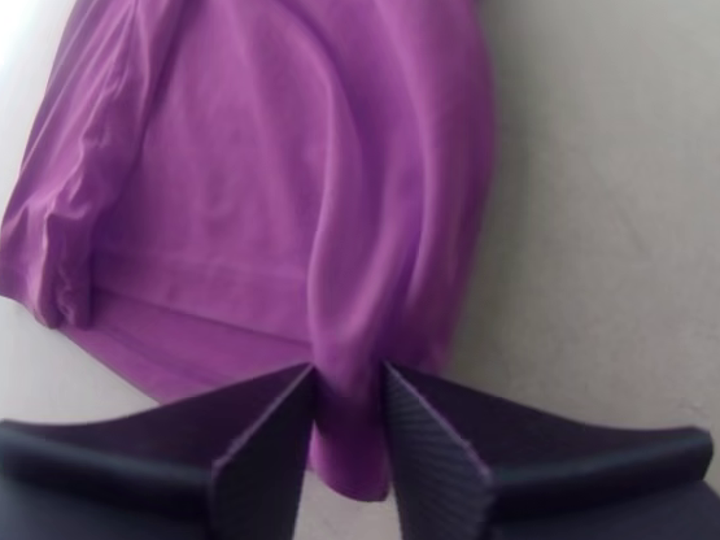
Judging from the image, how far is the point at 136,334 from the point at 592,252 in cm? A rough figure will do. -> About 18 centimetres
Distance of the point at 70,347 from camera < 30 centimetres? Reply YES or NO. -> YES
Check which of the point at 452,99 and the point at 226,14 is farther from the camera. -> The point at 226,14
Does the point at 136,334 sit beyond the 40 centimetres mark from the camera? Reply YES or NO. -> NO
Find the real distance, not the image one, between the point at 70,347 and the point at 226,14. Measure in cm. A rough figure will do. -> About 19 centimetres
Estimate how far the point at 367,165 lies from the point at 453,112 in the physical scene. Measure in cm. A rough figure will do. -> About 3 centimetres
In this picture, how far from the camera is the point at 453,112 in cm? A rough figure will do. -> About 12 centimetres
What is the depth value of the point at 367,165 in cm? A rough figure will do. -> About 13 centimetres
